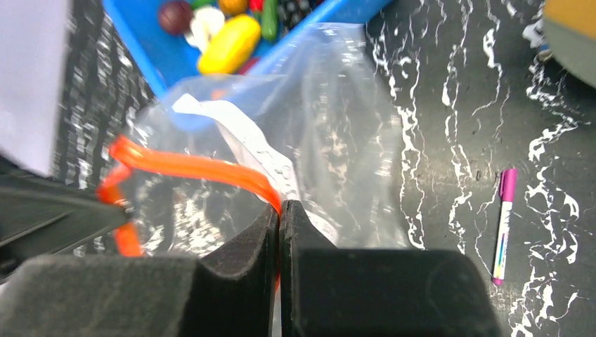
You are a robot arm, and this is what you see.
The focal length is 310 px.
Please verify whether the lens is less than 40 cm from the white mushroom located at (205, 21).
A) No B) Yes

A

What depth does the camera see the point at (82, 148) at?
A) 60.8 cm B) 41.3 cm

A

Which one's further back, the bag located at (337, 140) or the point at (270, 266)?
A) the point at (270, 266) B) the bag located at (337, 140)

B

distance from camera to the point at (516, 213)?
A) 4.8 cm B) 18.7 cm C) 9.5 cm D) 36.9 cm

D

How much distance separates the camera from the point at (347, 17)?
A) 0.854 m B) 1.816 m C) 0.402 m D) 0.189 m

C

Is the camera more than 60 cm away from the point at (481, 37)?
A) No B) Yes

A

